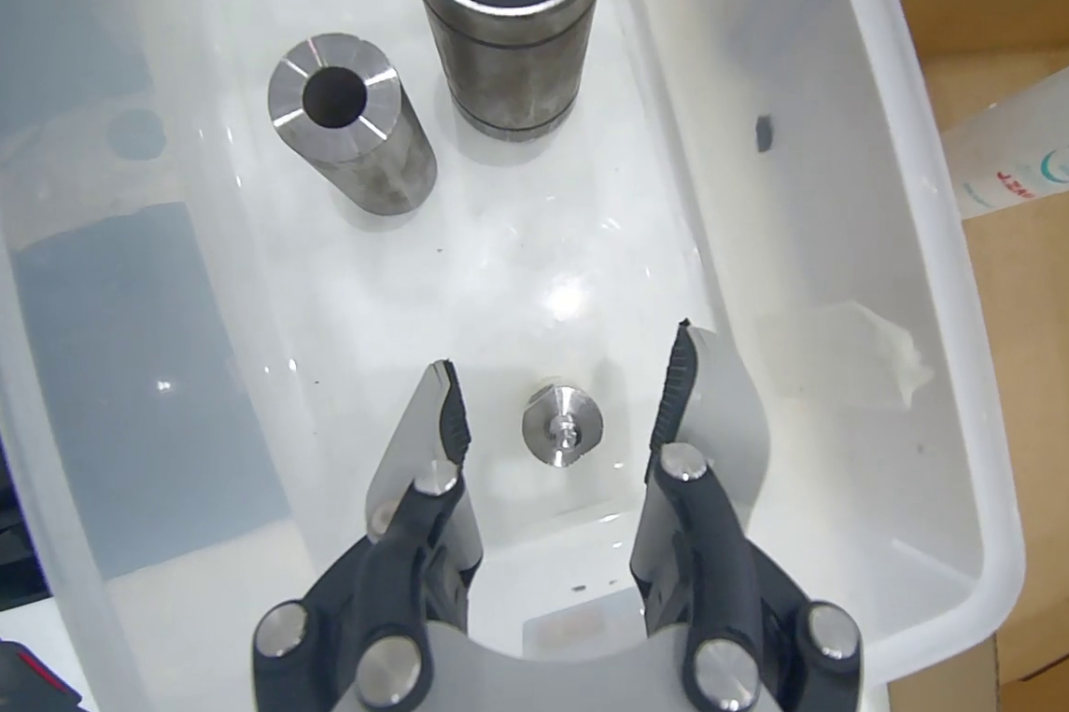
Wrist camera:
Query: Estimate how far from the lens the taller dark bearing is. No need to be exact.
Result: I'd estimate 109 mm.
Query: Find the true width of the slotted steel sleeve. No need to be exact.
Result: About 36 mm.
